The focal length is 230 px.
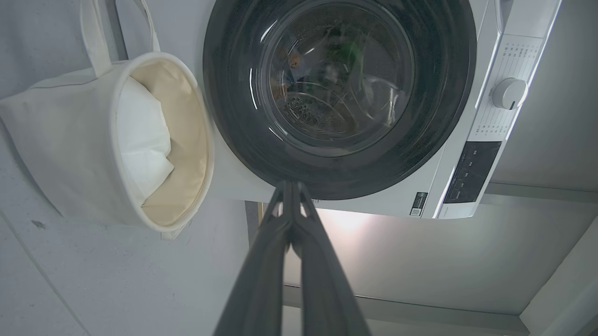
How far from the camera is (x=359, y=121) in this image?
0.502 meters

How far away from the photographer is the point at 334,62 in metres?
0.479

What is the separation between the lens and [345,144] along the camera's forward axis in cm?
51.3

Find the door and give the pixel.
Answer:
(444, 117)

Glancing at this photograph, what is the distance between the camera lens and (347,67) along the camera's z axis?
47.7cm

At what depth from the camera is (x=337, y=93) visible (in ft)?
1.643
